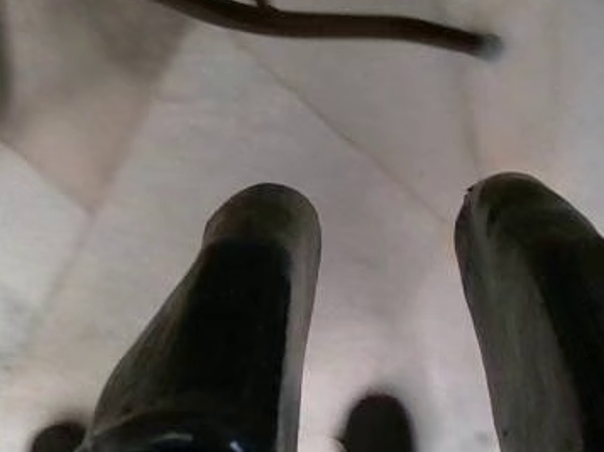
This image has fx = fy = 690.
<question>What's the spatial distance between the spot at (493,104) and the floor at pixel (586,5)?</question>
<answer>~135 millimeters</answer>
<question>How far away from the viewer does the floor at pixel (586,5) sit?</question>
<answer>~668 millimeters</answer>
<question>please estimate depth for the spot at (73,434)</question>
<answer>~688 millimeters</answer>
<question>Depth estimate for the spot at (505,153), please.</question>
<answer>~660 millimeters</answer>
<question>Give the depth of the spot at (455,56) relative to the camera.</question>
<answer>~680 millimeters</answer>
<question>I need the actual distance from the spot at (505,153) to the spot at (73,434), not the on-screen one.</question>
<answer>~507 millimeters</answer>
<question>What's the z-distance of the spot at (420,435) from the camera?</question>
<answer>~633 millimeters</answer>
<question>Please report the distance between the lens and the spot at (450,26).</question>
<answer>~687 millimeters</answer>
